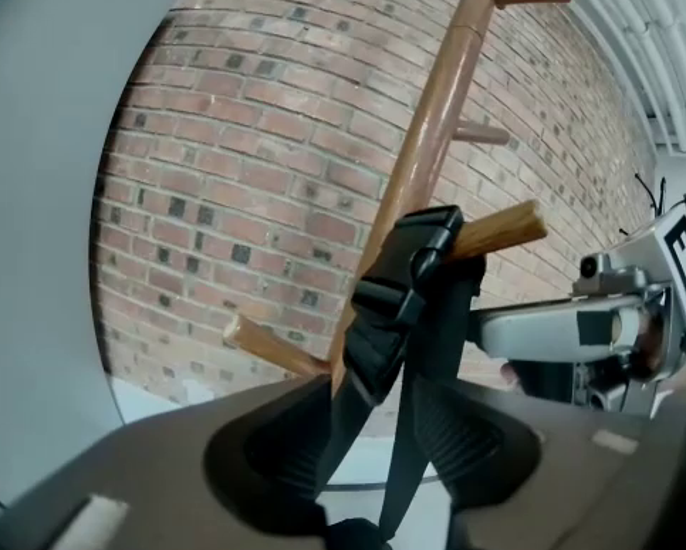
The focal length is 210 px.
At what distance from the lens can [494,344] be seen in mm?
99

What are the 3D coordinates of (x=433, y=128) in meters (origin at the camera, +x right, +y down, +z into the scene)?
(0.060, -0.101, 0.121)

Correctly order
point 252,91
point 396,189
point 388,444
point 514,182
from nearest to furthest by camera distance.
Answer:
point 396,189 < point 252,91 < point 514,182 < point 388,444

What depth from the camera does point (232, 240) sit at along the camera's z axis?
0.457 meters

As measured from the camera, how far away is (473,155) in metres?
0.437

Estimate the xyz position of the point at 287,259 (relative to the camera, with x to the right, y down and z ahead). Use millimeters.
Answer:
(-125, -35, 480)

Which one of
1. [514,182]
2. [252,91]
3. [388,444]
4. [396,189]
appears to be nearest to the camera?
[396,189]

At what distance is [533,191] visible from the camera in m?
0.472

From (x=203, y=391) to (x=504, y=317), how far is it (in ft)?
2.558

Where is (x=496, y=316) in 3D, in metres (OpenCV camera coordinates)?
(0.085, 0.024, 0.100)

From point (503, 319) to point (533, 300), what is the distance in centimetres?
77.4

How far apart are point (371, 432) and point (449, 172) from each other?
3.080 ft

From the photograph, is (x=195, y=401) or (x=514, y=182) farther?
(x=195, y=401)

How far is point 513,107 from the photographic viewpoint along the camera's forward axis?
395 millimetres

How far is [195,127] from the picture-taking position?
1.229 feet

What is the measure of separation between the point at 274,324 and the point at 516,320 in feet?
1.691

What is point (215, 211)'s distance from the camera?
1.424 feet

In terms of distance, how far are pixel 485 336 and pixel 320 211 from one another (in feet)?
1.362

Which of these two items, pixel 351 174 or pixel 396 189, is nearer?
pixel 396 189

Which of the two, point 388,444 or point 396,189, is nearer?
point 396,189

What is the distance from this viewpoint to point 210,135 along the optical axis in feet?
1.265

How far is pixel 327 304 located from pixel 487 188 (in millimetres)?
520

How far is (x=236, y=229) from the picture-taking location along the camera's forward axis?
45.0 centimetres
